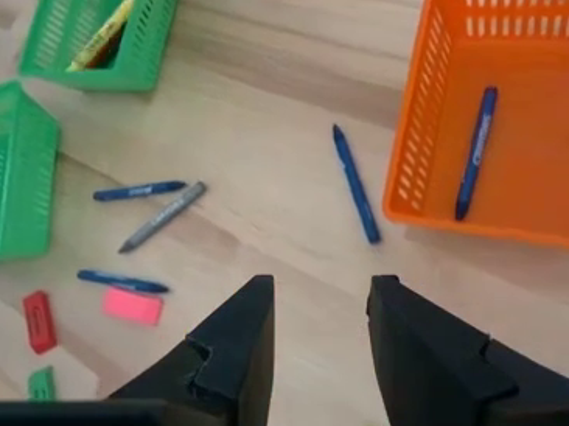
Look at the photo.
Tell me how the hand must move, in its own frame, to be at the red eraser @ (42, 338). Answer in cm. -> left by 20.3 / down by 18.4 / forward by 24.8
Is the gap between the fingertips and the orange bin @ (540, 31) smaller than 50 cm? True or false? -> True
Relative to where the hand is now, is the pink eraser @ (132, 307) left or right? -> left
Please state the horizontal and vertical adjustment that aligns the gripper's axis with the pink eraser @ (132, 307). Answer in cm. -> left by 12.2 / down by 14.7
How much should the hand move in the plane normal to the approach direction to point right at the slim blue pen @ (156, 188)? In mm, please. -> left by 108 / down by 69
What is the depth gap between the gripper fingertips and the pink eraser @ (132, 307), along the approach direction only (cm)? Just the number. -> 23.5
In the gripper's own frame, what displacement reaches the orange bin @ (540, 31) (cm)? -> right by 14.8 / up by 5.0 / forward by 22.8
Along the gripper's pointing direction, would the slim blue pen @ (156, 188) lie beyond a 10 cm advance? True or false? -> True
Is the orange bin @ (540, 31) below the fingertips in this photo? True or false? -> False
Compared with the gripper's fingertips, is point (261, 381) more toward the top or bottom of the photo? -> Bottom
